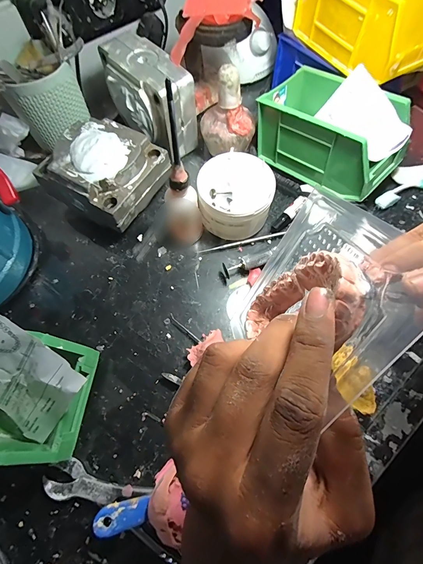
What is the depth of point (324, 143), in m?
0.349
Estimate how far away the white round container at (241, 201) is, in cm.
38.2
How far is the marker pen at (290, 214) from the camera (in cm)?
39.8
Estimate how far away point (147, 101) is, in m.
0.376
